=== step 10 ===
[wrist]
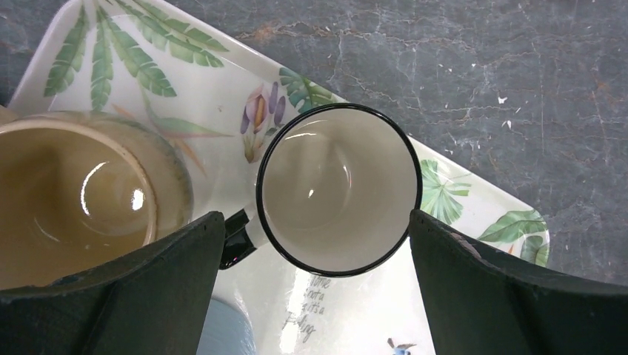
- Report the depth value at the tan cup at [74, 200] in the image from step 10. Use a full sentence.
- From the look of it, the tan cup at [74, 200] in the image from step 10 is 8.1 in from the camera.
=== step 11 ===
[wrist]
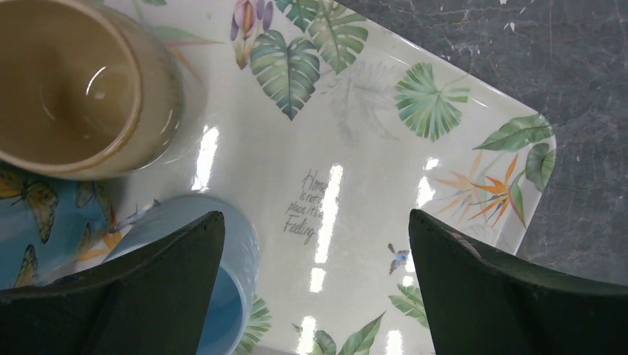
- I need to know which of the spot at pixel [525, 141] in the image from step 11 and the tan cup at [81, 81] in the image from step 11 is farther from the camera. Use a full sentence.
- Of the spot at pixel [525, 141] in the image from step 11 and the tan cup at [81, 81] in the image from step 11, the one sitting further away is the spot at pixel [525, 141] in the image from step 11.
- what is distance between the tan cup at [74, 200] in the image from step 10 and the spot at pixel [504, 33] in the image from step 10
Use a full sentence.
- The segment joining the tan cup at [74, 200] in the image from step 10 and the spot at pixel [504, 33] in the image from step 10 has a length of 15.1 in.
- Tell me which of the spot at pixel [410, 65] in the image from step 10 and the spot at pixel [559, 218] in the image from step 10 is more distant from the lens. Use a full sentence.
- Looking at the spot at pixel [410, 65] in the image from step 10 and the spot at pixel [559, 218] in the image from step 10, the one further back is the spot at pixel [559, 218] in the image from step 10.
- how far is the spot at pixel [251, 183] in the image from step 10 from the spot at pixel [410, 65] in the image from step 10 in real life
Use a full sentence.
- The direct distance between the spot at pixel [410, 65] in the image from step 10 and the spot at pixel [251, 183] in the image from step 10 works out to 6.7 in.
